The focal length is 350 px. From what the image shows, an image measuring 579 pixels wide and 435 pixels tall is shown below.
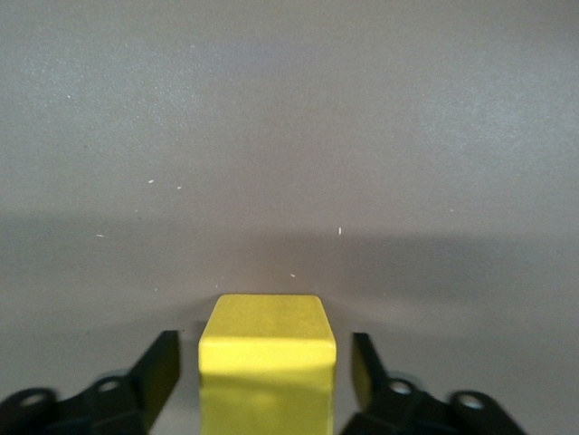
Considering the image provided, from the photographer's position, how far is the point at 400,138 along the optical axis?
16.3cm

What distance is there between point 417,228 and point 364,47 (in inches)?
3.45

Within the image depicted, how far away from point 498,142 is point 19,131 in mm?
221

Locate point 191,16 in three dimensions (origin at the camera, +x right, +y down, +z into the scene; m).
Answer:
(-0.044, -0.089, 0.152)

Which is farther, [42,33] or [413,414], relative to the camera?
[42,33]

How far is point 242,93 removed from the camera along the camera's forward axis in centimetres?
15.7

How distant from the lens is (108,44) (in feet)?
0.50

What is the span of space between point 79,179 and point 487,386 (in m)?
0.23

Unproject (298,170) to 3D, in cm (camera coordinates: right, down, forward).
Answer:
(0.3, -2.2, 16.3)

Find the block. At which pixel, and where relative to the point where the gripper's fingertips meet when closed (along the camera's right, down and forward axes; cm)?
(267,354), offset (0.2, -1.3, -4.3)

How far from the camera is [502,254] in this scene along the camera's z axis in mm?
173

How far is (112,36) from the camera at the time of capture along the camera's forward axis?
15.2 cm

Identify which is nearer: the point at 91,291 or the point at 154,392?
the point at 154,392

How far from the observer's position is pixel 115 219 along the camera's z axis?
0.531ft

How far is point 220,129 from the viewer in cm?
15.9

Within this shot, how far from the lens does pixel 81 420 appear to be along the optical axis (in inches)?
3.95

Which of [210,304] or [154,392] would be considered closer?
[154,392]

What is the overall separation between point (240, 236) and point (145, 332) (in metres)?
0.07
